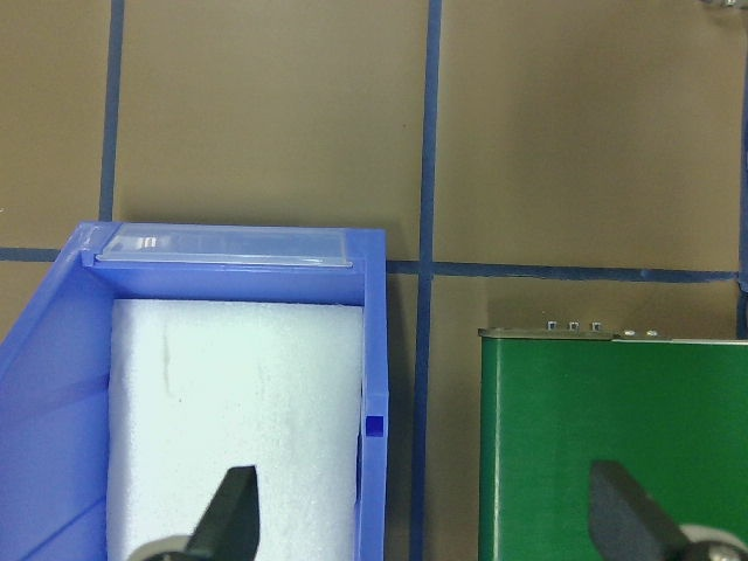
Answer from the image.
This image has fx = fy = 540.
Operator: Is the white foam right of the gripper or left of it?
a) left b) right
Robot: a
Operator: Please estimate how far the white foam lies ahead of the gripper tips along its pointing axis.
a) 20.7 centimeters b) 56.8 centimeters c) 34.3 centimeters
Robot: a
